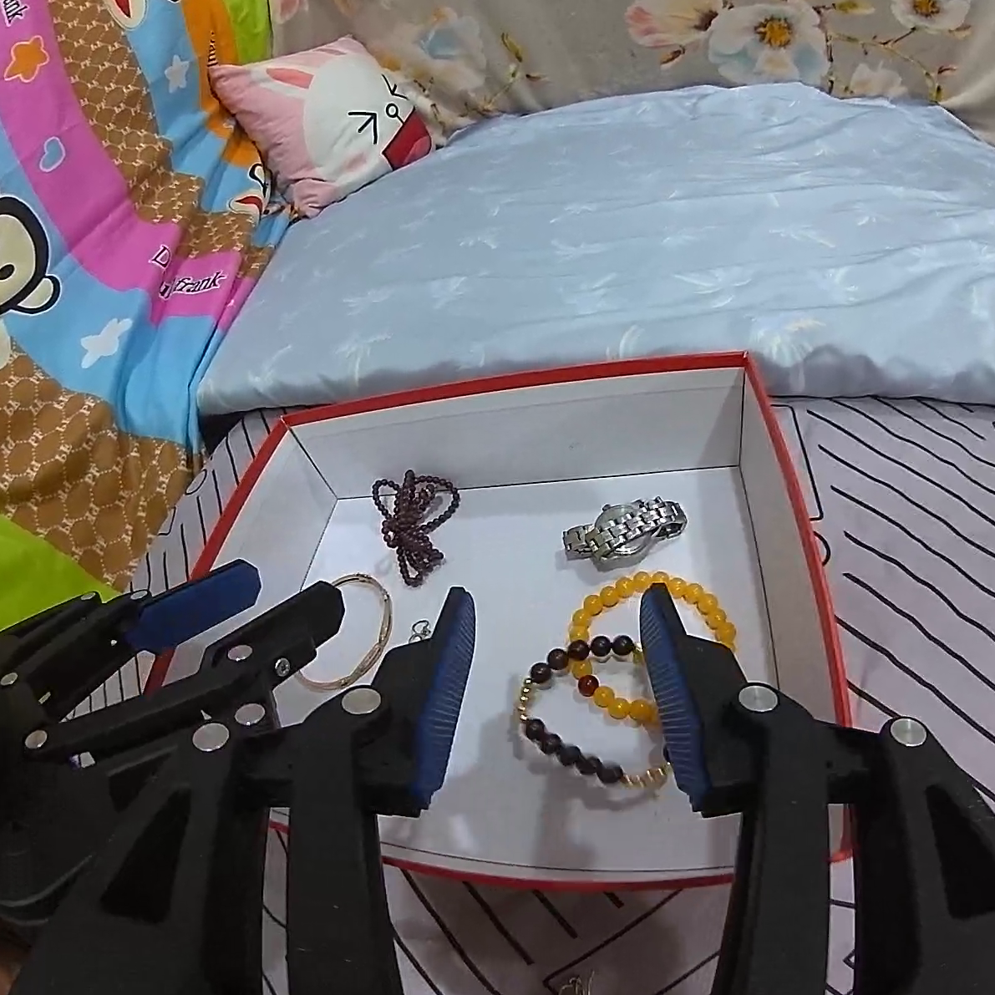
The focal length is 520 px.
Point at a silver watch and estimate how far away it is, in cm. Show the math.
Pixel: (625, 530)
Edges: (564, 542), (685, 519)
Apparent size = sqrt((685 - 564)^2 + (542 - 519)^2) = 123 px
Real size: about 5.2 cm
Depth = focal length * real size / apparent size = 520 * 5.2 / 123 = 22.0 cm
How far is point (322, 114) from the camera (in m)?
0.624
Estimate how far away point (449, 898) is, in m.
0.132
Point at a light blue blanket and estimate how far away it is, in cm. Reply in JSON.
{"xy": [861, 246], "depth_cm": 30.3}
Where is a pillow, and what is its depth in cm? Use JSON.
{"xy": [327, 119], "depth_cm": 63.1}
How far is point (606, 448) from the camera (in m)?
0.237
